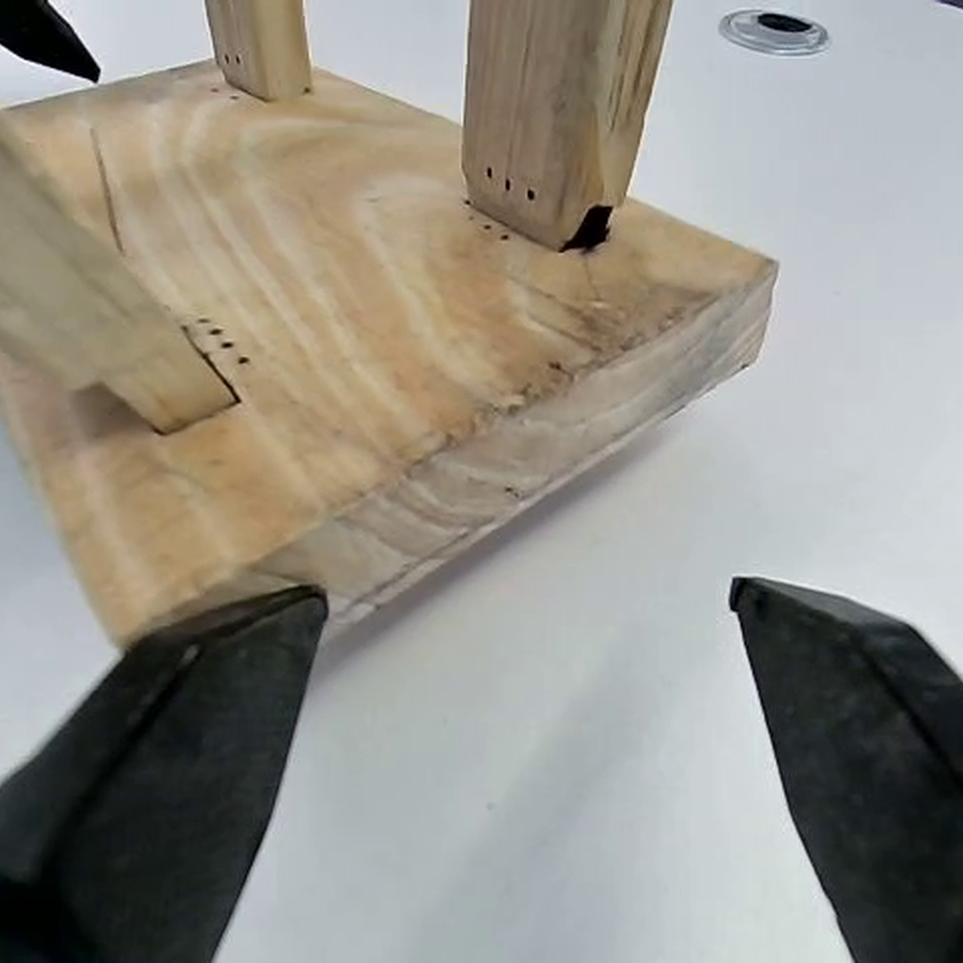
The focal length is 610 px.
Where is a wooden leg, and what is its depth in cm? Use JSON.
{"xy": [562, 71], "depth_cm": 12.1}
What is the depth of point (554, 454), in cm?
12.8
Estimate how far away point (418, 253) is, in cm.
14.0
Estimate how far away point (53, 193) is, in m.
0.075
